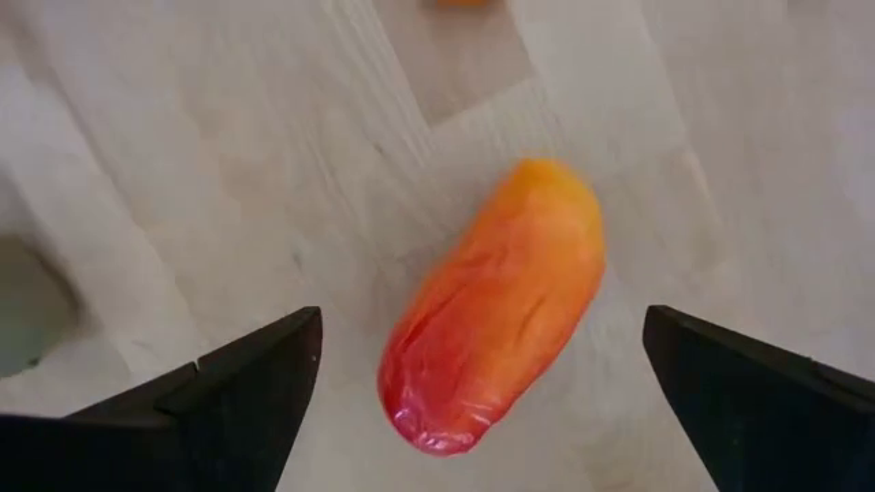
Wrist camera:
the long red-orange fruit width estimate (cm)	5.1
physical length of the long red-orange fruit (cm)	11.2
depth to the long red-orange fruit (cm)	14.5
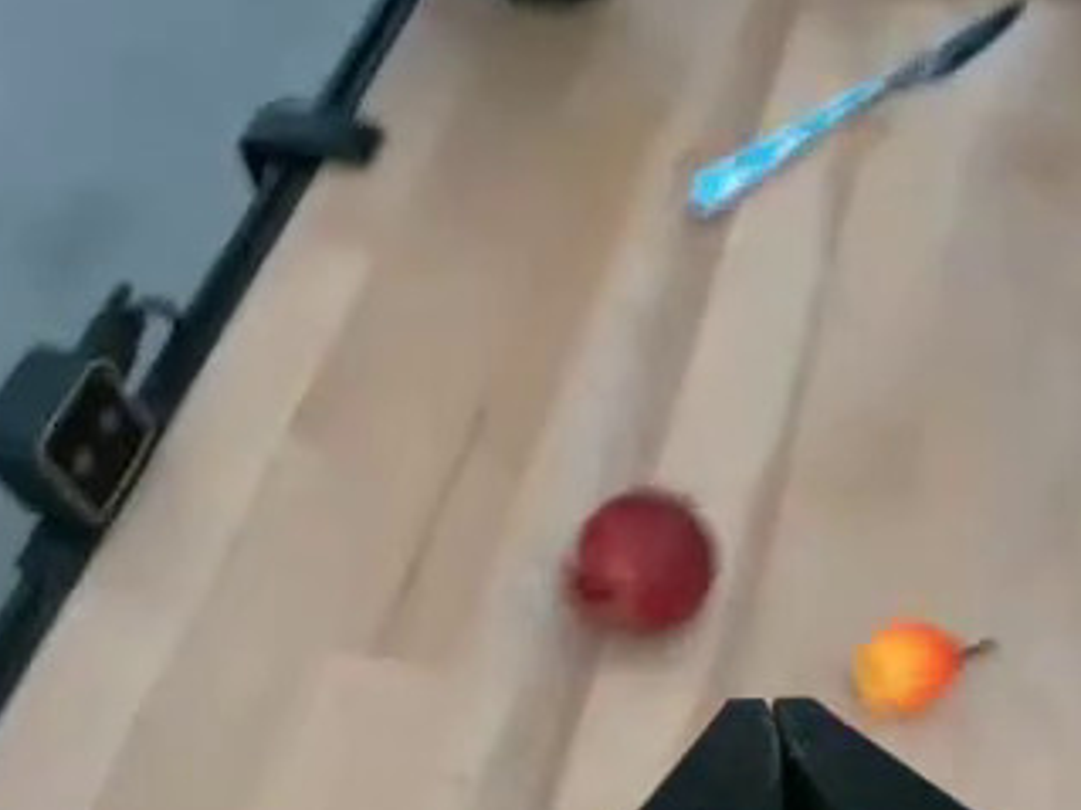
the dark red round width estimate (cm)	4.6
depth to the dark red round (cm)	34.7
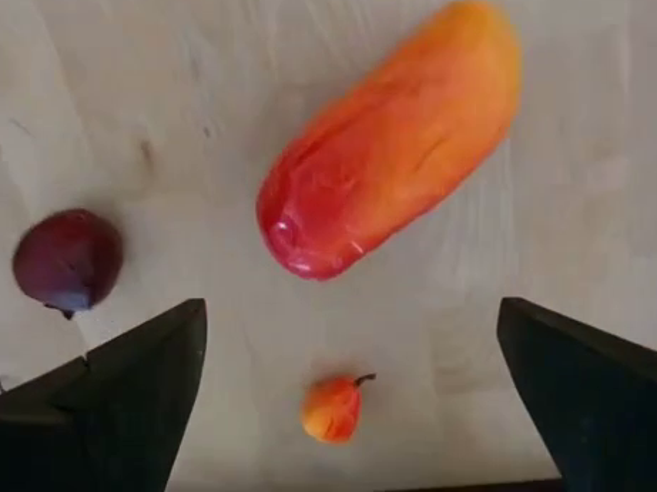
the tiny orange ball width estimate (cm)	3.1
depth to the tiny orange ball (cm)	24.1
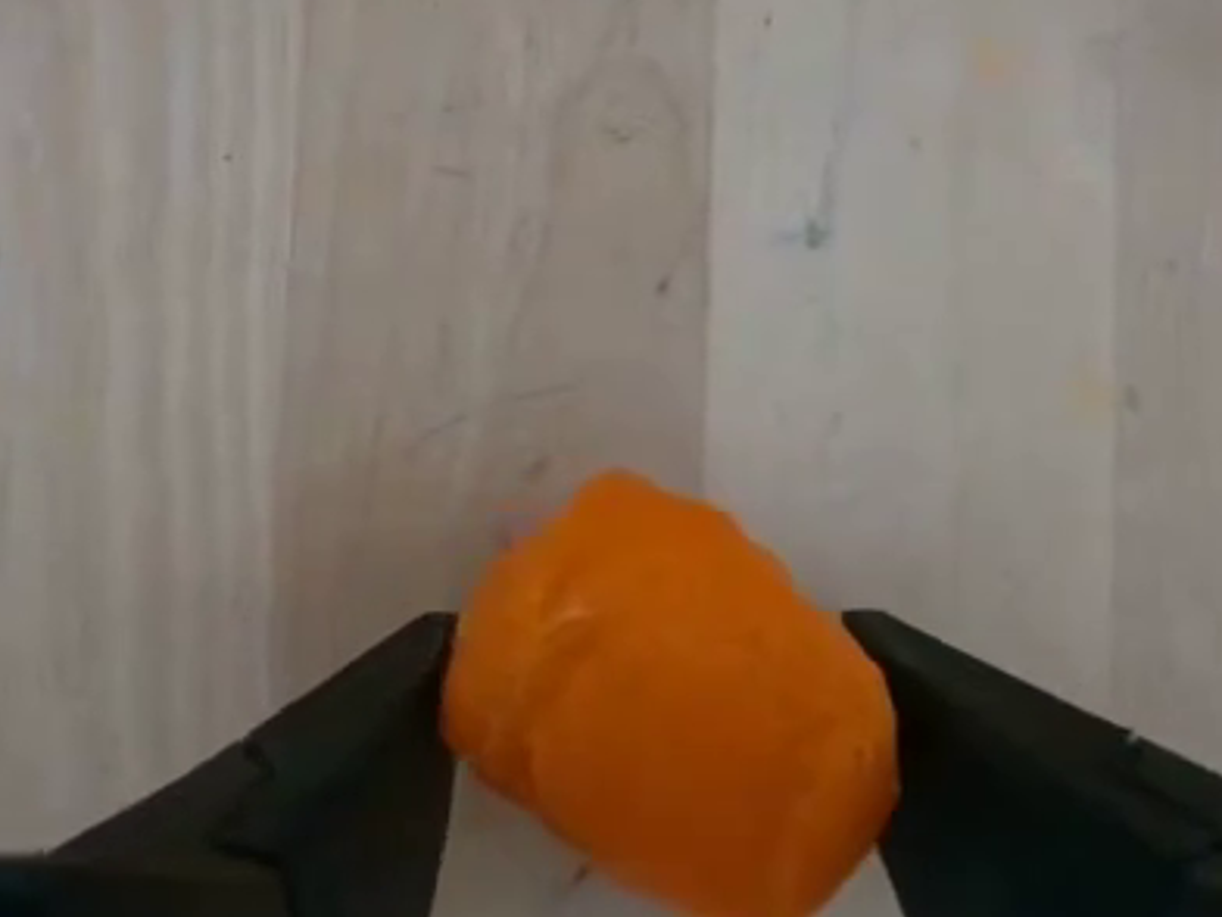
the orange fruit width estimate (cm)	3.9
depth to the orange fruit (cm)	8.0
